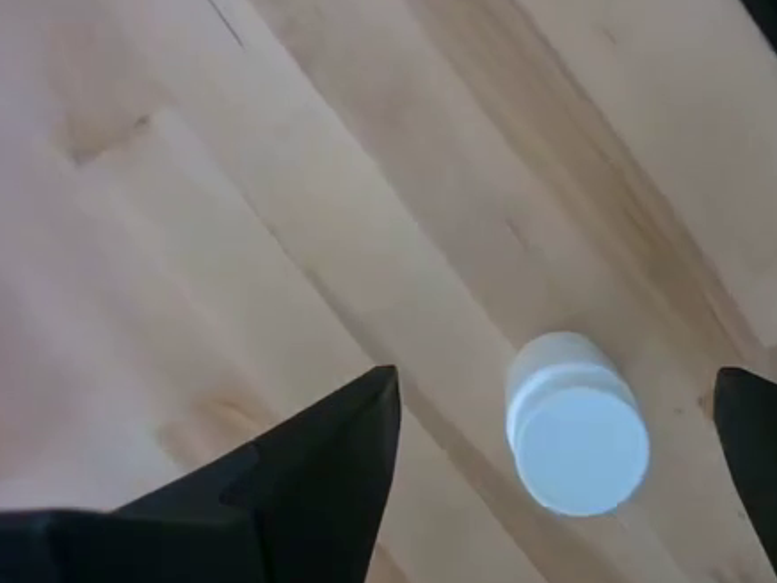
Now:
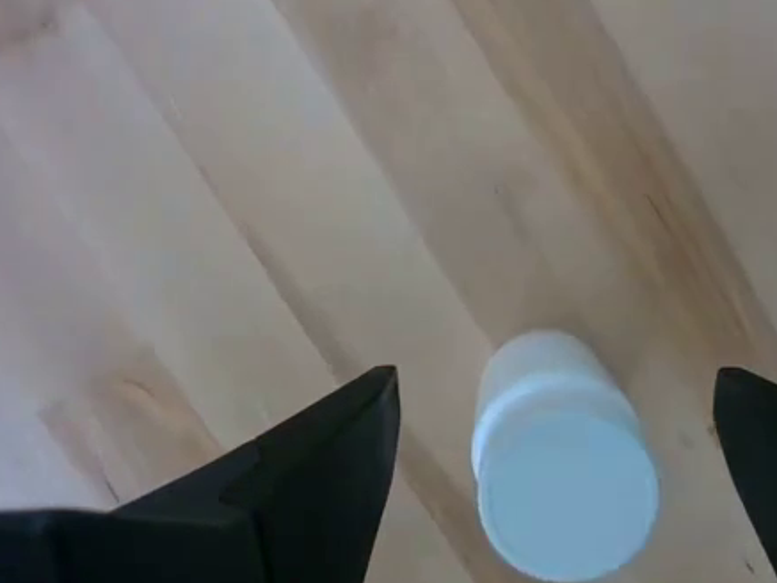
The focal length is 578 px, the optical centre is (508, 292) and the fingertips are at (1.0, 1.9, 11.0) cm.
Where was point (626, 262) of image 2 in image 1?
[616, 269]
